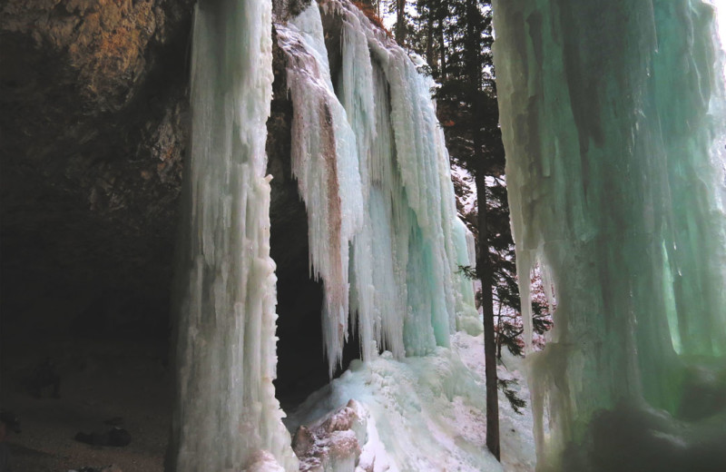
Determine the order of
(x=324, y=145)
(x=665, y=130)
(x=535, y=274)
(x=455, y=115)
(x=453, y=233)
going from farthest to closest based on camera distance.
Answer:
1. (x=535, y=274)
2. (x=453, y=233)
3. (x=455, y=115)
4. (x=324, y=145)
5. (x=665, y=130)

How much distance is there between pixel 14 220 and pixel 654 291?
23.8 ft

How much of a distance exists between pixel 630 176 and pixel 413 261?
704cm

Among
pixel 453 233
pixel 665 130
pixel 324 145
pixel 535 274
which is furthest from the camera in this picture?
pixel 535 274

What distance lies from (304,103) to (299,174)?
108cm

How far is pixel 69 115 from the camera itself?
4.63 m

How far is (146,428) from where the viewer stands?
716 centimetres

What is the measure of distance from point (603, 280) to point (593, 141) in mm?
929

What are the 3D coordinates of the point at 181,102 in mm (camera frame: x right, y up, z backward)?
(-2174, 1607, -5496)

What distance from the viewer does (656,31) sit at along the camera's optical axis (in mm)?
3207

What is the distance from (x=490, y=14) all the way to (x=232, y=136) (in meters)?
5.68

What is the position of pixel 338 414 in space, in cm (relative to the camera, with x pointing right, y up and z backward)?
(-34, -241, -618)

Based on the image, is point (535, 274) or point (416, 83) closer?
point (416, 83)

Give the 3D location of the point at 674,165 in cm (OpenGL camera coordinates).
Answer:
(206, 46, -302)

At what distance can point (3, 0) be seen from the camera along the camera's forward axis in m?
3.54

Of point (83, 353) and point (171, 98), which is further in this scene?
point (83, 353)

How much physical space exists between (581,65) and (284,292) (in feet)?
30.4

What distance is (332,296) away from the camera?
24.4 ft

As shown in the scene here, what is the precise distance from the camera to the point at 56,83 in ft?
14.0

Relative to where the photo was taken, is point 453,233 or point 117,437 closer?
point 117,437

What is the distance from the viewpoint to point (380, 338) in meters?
8.94

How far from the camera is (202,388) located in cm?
421

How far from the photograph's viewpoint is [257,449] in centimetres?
418
